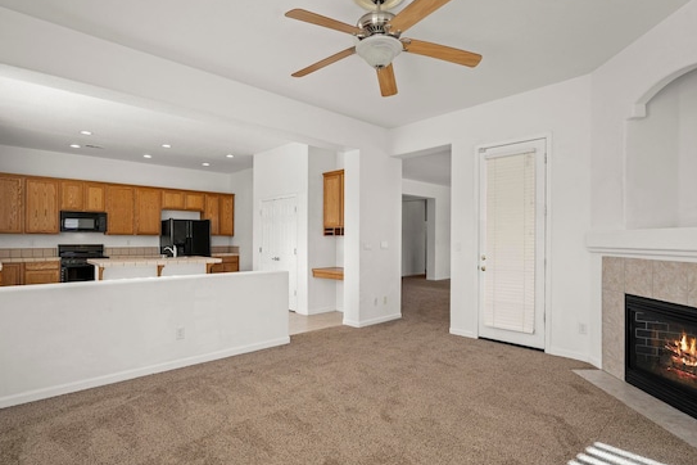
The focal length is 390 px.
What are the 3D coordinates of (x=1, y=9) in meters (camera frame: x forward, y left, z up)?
(2.73, 2.37, 1.53)

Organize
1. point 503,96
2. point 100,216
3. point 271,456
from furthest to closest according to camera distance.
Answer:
point 100,216, point 503,96, point 271,456

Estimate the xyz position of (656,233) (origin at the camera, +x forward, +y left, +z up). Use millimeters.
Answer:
(2773, -2270, -6)

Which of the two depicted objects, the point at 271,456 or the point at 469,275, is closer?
the point at 271,456

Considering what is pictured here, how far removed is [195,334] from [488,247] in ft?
10.8

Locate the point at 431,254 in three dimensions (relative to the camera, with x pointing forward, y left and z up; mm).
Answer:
(10680, -2334, -631)

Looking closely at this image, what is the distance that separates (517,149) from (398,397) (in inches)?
117

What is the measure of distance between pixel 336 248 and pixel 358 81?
3159mm

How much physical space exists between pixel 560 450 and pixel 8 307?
3735 mm

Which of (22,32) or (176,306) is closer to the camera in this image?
(22,32)

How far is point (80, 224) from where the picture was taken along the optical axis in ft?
22.6

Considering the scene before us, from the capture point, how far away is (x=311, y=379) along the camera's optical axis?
10.6 ft

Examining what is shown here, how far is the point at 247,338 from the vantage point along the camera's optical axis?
4.05m

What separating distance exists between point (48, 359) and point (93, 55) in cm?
234

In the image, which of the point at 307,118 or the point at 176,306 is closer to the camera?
the point at 176,306

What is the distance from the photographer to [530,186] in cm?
415

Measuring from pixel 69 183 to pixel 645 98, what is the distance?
320 inches

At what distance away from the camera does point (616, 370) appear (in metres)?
3.23

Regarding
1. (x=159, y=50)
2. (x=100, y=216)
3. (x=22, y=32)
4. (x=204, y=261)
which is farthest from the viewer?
(x=100, y=216)

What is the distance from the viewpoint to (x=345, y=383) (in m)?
3.14

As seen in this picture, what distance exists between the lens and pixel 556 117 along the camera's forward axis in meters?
3.93

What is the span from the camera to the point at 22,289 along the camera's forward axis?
2.87 meters

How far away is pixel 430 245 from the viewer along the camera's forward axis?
10769 mm
